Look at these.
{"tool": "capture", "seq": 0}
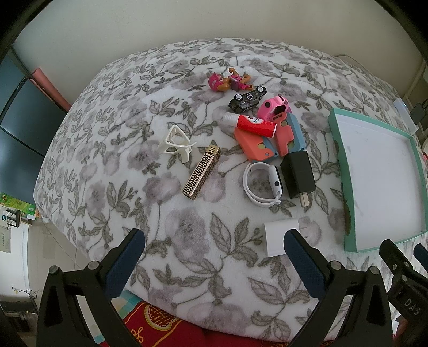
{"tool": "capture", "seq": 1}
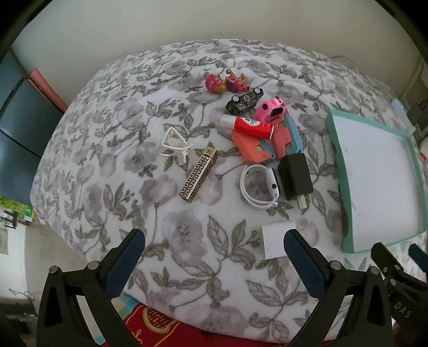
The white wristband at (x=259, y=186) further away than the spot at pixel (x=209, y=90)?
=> nope
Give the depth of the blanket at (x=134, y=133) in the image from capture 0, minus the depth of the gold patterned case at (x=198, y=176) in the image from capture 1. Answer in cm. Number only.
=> 7.4
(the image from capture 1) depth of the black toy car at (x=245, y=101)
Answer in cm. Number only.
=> 23.6
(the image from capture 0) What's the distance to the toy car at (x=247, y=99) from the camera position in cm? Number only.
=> 23.5
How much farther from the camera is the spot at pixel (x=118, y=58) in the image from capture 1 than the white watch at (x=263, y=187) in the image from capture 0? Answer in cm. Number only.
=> 27.4
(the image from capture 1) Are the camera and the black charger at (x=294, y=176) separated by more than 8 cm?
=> yep
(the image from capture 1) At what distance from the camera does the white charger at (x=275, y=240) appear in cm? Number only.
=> 16.7
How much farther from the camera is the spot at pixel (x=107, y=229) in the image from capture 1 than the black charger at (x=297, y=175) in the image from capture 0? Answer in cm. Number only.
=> 5.6
